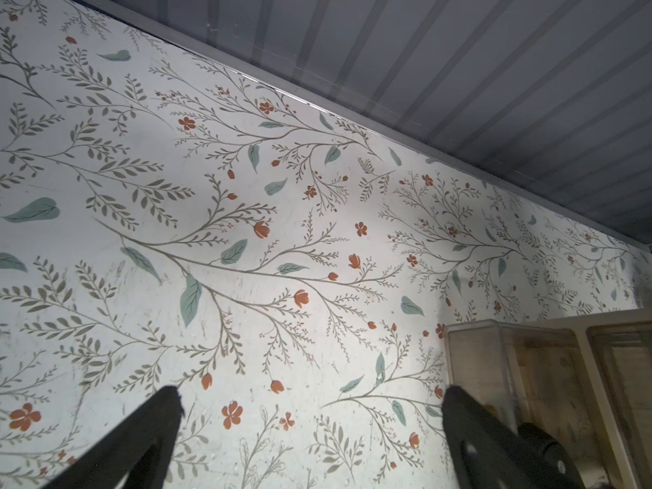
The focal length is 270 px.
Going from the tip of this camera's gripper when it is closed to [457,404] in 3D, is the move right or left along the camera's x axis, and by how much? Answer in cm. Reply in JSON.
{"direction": "right", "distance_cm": 4.6}

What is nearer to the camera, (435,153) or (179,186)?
(179,186)

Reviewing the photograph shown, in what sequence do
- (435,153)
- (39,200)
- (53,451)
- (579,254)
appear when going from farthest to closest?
(579,254) > (435,153) > (39,200) > (53,451)

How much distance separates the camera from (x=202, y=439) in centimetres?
19.5

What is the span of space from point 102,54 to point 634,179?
2.527 ft

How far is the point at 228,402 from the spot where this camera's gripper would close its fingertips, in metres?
0.149

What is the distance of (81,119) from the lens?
0.228 m

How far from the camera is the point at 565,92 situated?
36.6cm

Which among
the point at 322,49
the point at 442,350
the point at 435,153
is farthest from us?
the point at 435,153

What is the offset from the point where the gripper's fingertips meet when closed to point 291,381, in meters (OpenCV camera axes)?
(-0.024, 0.060, 0.139)

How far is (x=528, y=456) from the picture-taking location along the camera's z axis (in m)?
0.067

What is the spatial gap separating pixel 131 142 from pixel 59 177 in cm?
6.1

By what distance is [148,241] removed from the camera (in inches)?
8.69

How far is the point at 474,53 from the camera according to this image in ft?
1.089

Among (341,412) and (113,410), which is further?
(341,412)

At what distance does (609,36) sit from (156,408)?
0.488m

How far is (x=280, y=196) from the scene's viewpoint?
288mm

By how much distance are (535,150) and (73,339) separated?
0.607 m

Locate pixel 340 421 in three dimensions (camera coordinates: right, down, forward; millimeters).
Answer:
(12, 145, 241)

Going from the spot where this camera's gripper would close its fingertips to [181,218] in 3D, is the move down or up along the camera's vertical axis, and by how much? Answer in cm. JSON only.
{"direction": "up", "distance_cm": 7.2}

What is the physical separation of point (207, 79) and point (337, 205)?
0.637 feet

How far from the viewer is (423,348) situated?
30.2 cm

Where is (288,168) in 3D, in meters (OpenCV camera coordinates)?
(-0.042, -0.079, 0.303)

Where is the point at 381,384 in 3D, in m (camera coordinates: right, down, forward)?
(0.052, 0.126, 0.269)

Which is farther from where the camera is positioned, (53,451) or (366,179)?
(366,179)

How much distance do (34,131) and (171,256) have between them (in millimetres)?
145

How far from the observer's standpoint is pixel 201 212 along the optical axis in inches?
9.74
